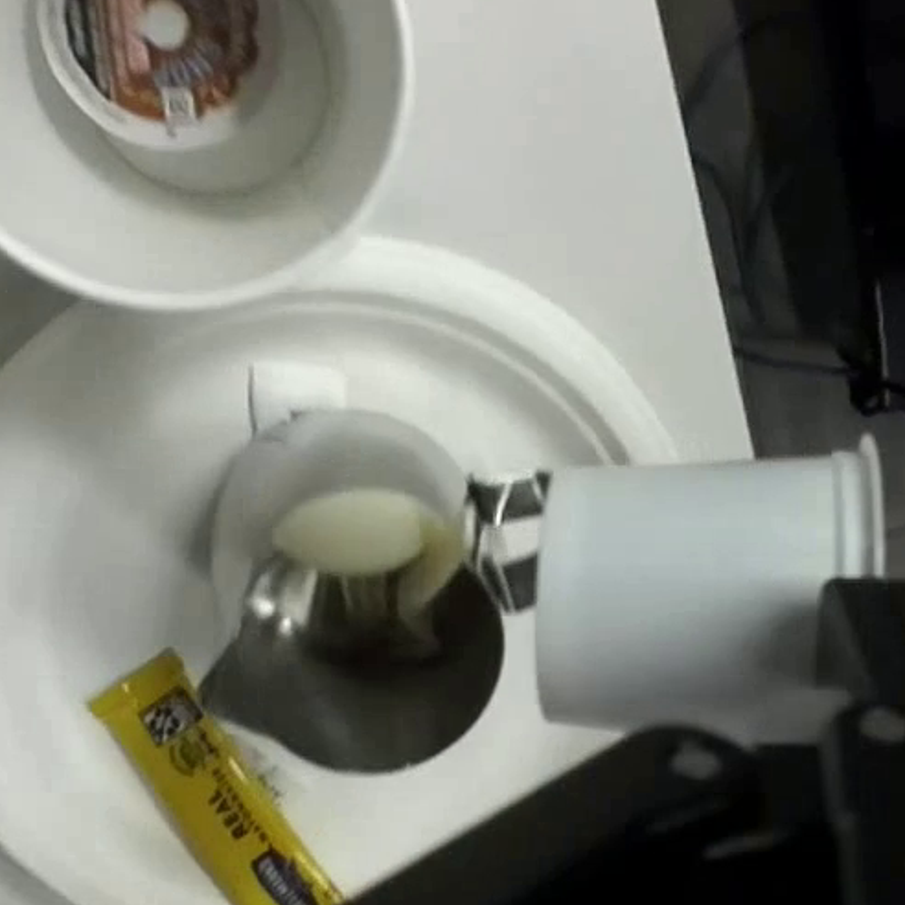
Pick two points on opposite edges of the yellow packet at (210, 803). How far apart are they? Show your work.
Physical span ≈ 2.7 cm
Opposite edges: (177, 826), (252, 776)
Span in pixels = √((252 - 177)² + (826 - 776)²) = 90 px
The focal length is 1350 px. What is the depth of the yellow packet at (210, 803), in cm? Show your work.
Distance from the camera = focal length × physical span / span in pixels = 1350 × 2.7 / 90 = 40.5 cm
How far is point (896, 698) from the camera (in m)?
0.14
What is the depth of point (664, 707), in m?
0.18
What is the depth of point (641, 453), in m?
0.41
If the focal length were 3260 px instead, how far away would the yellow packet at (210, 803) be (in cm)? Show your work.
Distance from the camera = focal length × physical span / span in pixels = 3260 × 2.7 / 90 = 97.8 cm
